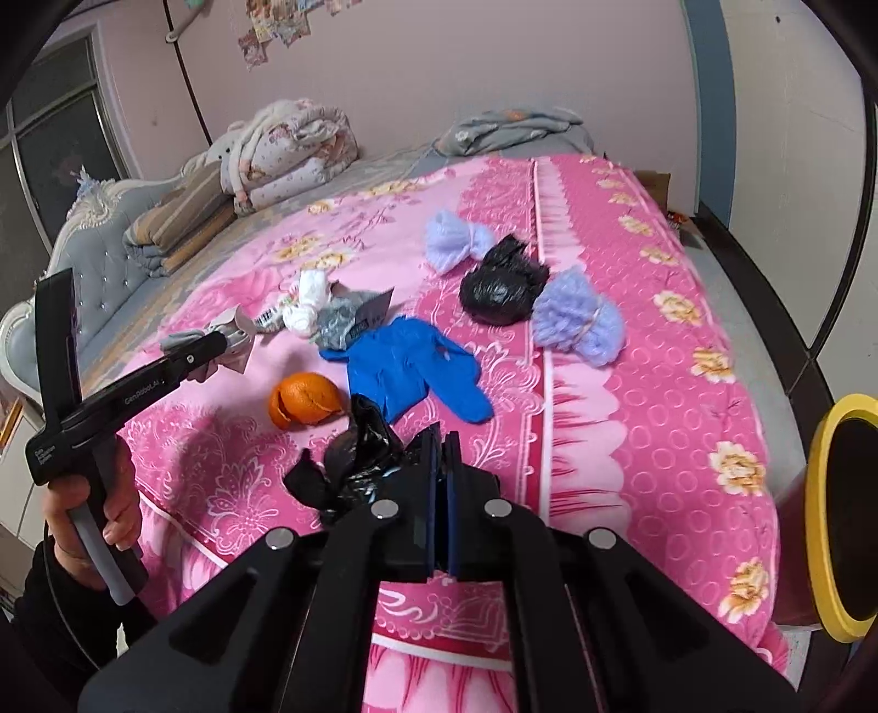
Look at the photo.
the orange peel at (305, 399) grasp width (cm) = 4.2
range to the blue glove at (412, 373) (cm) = 24.0
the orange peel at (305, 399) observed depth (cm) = 23.3
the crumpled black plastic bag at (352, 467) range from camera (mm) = 139
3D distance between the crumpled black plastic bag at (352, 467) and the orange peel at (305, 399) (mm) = 113
